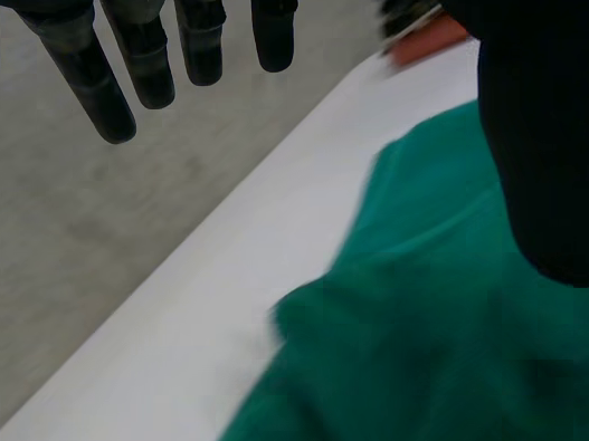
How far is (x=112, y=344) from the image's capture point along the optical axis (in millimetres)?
483

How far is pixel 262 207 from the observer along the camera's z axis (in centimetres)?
53.1

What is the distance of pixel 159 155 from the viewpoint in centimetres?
65.4

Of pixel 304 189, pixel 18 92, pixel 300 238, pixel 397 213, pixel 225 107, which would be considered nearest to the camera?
pixel 397 213

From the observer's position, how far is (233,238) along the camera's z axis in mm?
501

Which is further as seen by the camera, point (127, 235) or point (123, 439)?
point (127, 235)

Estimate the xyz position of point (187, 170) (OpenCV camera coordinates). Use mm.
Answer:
(-165, -77, 678)

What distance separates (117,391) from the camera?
0.369m

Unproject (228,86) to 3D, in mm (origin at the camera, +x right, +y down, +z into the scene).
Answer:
(-109, -222, 733)

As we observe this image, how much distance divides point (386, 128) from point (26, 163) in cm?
44.6

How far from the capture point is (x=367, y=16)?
93.5 cm

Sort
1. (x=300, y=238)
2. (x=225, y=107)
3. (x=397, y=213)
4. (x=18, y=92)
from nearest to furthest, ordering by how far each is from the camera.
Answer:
(x=397, y=213) → (x=300, y=238) → (x=18, y=92) → (x=225, y=107)

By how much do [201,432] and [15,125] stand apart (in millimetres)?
487

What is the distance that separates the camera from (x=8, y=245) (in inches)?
20.95

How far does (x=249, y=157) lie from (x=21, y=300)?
0.396 meters

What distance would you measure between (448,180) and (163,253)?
0.465 metres

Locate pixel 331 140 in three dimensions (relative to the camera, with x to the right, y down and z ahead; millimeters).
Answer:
(47, -103, 568)

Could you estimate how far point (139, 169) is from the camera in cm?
63.6

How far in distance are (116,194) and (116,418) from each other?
1.174ft

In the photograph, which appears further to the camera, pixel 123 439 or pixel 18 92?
pixel 18 92

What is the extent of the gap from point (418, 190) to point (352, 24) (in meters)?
0.714

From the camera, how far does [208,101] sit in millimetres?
710
